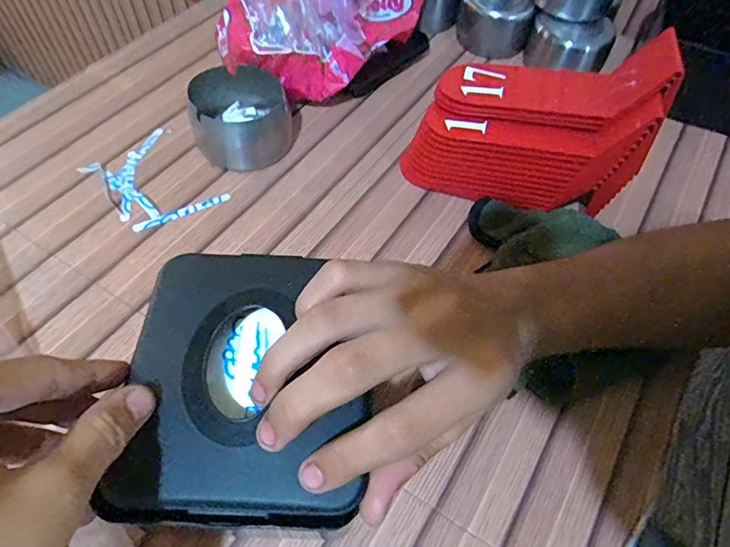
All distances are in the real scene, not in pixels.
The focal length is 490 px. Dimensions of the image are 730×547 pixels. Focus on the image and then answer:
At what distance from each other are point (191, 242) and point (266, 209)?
2.58 inches

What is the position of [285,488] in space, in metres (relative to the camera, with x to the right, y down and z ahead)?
(-0.033, 0.091, 0.207)

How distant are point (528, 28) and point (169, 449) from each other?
505 millimetres

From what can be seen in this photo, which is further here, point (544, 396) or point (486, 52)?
point (486, 52)

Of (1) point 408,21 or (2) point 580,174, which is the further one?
(1) point 408,21

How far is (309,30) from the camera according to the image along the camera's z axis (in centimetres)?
43.9

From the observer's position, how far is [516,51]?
530mm

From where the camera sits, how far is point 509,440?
0.31 m

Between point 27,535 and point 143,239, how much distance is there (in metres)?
0.28

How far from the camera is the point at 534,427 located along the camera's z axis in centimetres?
31.0

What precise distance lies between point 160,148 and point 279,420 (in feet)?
1.08

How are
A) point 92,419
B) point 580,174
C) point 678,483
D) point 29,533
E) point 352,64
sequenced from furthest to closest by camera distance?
point 678,483
point 352,64
point 580,174
point 92,419
point 29,533

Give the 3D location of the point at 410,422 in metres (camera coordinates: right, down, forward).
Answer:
(0.018, 0.057, 0.187)

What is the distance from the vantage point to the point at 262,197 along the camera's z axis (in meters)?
0.42

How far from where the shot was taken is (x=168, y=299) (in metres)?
0.25

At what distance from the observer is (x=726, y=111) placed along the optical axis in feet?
2.04

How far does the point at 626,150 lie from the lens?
337mm

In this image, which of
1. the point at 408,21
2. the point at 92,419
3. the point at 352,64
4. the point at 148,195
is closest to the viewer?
the point at 92,419

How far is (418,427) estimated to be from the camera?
187 millimetres

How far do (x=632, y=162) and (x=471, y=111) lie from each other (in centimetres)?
12.2

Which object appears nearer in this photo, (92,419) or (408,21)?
(92,419)

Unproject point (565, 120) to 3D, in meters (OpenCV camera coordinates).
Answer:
(0.146, -0.111, 0.357)

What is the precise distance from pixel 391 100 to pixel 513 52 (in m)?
0.15
